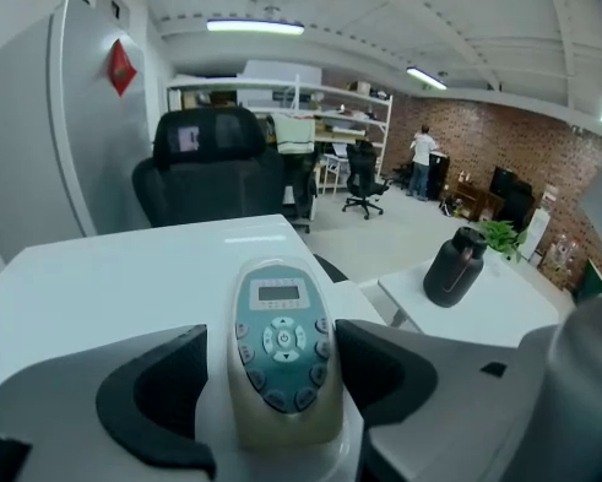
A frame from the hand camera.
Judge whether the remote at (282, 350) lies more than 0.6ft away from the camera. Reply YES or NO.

NO

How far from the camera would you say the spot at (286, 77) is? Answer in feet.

Close to 9ft.

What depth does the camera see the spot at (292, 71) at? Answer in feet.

It's roughly 9ft from the lens.

